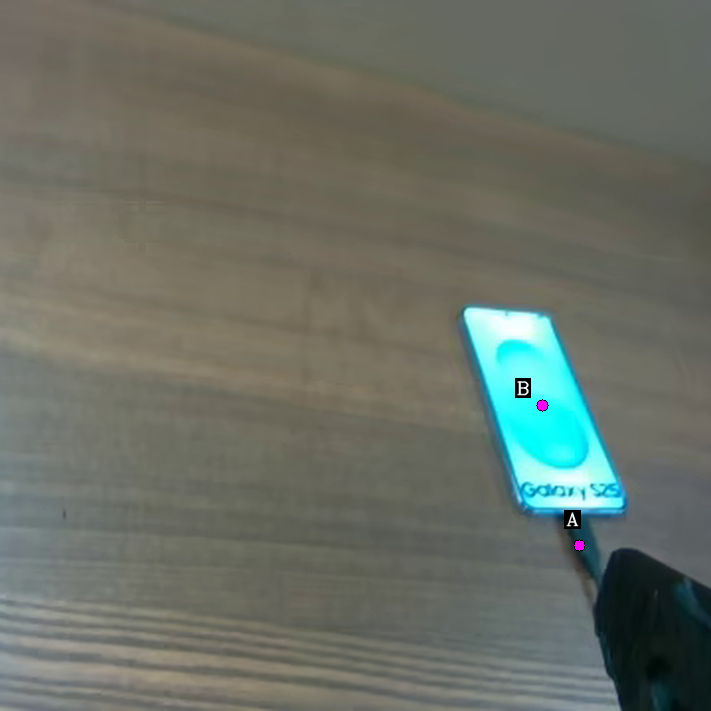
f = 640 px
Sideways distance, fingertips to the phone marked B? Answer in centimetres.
15.2 centimeters right or so.

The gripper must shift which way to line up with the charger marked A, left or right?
Should be right.

